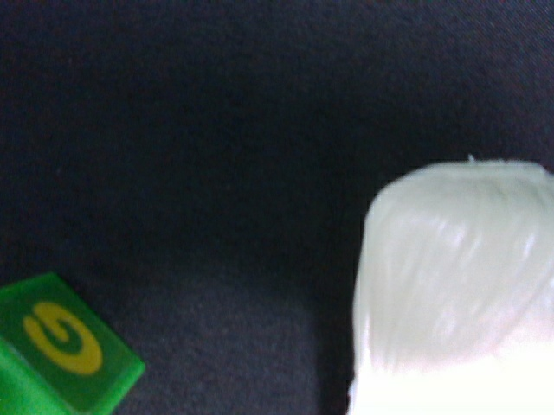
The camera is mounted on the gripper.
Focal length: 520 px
Input: How far back from the lens is the surface at (516,296)?
Output: 8.9cm
Input: distance from camera to the yellow letter at pixel (60,354)?
Output: 9.8cm
Input: I'm wondering how far the surface at (351,44) is from the surface at (71,328).
Output: 8.7cm
Input: what is distance between the surface at (131,355) and the yellow letter at pixel (60,354)
Output: 2.4cm
Input: Please tell me the depth of the surface at (131,355) as seen from the camera.
Output: 12.0cm
Input: How far is it from the surface at (246,324) over to the surface at (516,296)?
Output: 5.9cm
Input: Give me the depth of the surface at (246,324).
Output: 12.2cm
